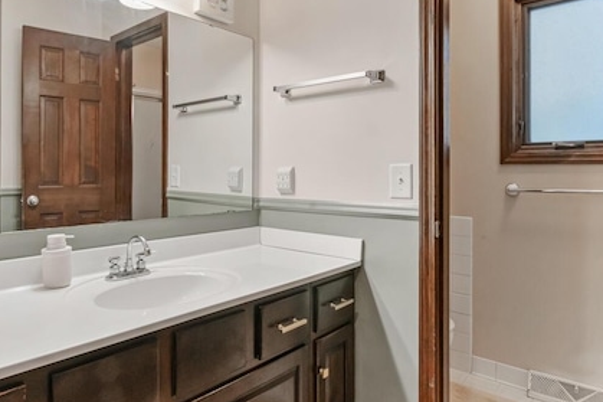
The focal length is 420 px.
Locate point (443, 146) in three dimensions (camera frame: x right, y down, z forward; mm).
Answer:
(502, -202, 1593)

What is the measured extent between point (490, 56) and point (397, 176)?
1.25m

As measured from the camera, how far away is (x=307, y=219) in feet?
6.29

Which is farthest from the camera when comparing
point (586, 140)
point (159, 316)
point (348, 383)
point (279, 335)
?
point (586, 140)

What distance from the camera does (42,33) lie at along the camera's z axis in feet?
4.20

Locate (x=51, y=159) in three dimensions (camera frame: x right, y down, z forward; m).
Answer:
(-0.85, -0.14, 1.33)

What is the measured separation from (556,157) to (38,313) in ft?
7.82

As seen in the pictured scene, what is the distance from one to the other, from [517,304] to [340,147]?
141 centimetres

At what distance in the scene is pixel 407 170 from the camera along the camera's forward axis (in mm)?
1631

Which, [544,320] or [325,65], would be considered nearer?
[325,65]

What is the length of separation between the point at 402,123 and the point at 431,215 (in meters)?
0.36

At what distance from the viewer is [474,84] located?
2.49 metres

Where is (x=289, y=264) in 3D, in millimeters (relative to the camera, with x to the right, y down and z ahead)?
(-54, 247, 1712)

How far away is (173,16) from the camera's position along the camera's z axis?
5.41ft

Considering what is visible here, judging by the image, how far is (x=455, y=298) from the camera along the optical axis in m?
2.61

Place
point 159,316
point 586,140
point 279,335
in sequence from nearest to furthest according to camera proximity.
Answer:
1. point 159,316
2. point 279,335
3. point 586,140

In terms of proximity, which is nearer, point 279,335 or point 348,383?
point 279,335

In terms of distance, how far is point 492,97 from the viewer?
2446 mm

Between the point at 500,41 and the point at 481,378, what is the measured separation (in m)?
1.84

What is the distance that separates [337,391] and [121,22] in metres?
1.63

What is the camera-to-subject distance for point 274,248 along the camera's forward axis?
6.54ft

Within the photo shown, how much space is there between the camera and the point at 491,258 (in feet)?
8.26

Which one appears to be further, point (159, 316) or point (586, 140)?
point (586, 140)
